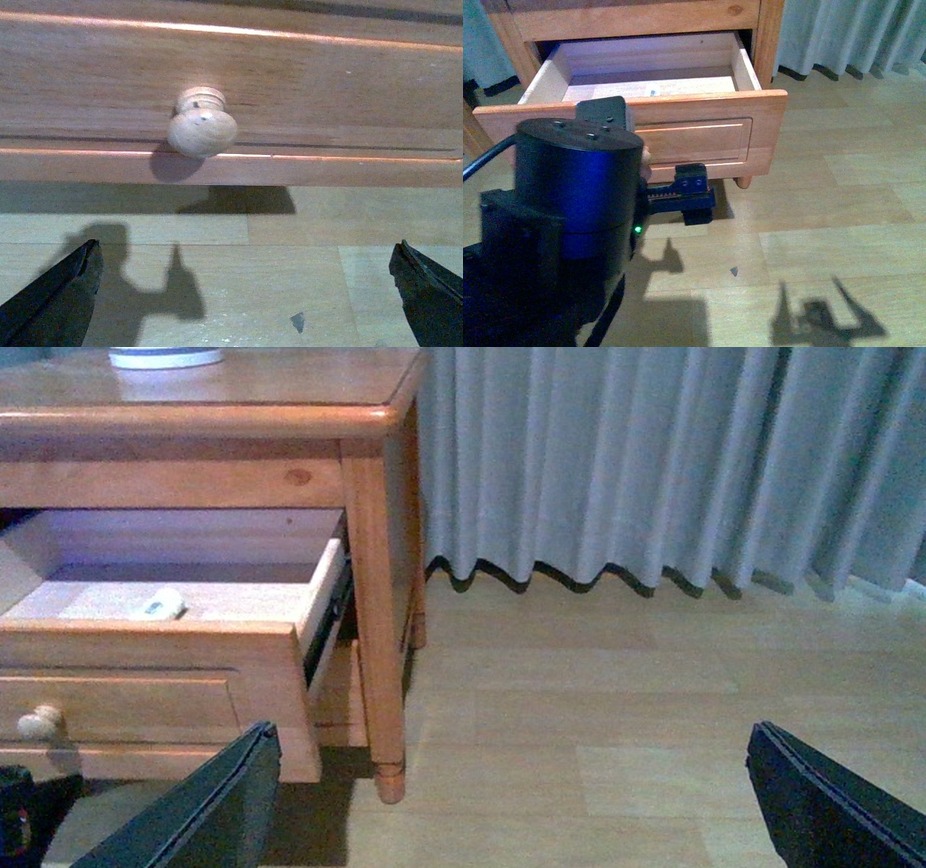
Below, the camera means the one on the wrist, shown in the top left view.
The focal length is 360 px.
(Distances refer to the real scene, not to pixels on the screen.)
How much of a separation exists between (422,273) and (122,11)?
107mm

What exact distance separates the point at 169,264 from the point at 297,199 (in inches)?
7.34

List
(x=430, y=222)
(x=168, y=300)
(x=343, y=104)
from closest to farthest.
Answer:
(x=343, y=104) → (x=168, y=300) → (x=430, y=222)

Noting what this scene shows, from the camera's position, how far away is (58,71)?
4.69 inches

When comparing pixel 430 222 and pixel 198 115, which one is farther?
pixel 430 222

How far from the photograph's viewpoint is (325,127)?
0.162 metres

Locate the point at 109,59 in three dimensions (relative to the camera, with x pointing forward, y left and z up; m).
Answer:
(0.117, 0.040, 0.038)

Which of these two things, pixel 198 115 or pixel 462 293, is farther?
pixel 198 115

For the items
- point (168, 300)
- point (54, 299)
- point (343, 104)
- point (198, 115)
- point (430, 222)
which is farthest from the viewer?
point (430, 222)

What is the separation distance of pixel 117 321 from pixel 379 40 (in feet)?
1.139

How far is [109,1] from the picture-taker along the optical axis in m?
0.101

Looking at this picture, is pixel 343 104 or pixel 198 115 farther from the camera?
pixel 343 104

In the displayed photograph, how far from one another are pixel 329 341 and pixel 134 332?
20.4 centimetres

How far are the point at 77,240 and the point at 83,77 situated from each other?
12.60 inches

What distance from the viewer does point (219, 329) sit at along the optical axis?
371 millimetres

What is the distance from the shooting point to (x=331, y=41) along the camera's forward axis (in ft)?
0.397

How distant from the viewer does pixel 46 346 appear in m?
0.073

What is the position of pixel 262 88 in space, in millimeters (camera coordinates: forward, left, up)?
(136, -11, 32)

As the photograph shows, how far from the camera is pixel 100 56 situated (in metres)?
0.116

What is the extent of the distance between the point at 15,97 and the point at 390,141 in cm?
16.4

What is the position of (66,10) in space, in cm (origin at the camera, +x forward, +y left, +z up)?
(10.1, 4.7, 4.7)

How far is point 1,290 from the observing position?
354 millimetres

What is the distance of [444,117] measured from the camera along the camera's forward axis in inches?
6.47
